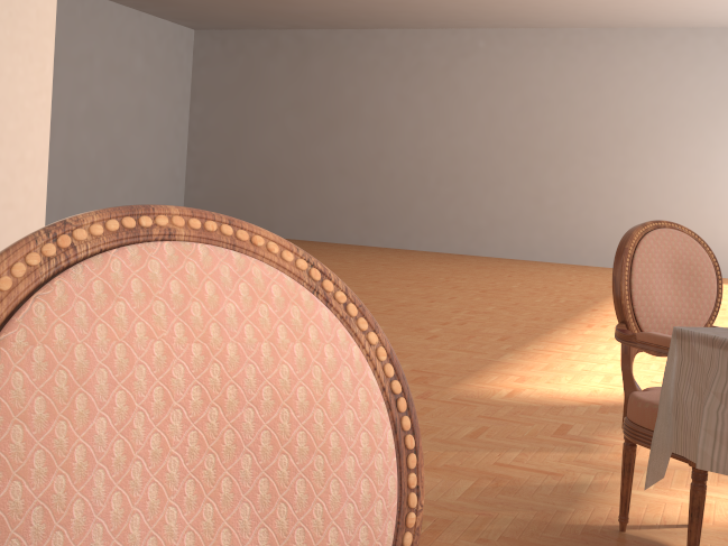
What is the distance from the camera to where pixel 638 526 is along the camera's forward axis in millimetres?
3105

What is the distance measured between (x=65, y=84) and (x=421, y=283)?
7941 mm

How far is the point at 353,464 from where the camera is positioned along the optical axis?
0.70 m

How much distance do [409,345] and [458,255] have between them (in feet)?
37.1

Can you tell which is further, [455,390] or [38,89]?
[455,390]

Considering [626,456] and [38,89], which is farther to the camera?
[38,89]

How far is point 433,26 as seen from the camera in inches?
694

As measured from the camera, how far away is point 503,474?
355 cm

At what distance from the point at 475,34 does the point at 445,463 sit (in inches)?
587

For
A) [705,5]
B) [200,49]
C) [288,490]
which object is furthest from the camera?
[200,49]

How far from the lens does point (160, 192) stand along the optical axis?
1900 centimetres

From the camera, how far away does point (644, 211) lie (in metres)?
16.8

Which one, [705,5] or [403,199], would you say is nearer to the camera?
[705,5]

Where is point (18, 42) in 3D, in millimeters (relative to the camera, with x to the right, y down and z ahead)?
(-1369, -916, 3842)

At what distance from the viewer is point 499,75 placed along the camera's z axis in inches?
689

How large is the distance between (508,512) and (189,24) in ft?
56.2

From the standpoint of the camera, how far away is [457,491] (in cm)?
330

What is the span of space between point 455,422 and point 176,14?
49.3ft

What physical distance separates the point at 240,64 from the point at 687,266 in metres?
17.0

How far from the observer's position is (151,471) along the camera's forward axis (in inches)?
24.5

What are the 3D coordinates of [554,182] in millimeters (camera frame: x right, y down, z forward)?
(3256, -1561, 17268)

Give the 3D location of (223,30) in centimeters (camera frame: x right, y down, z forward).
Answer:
(-276, -478, 1935)

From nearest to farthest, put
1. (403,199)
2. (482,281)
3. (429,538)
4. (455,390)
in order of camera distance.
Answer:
(429,538) < (455,390) < (482,281) < (403,199)
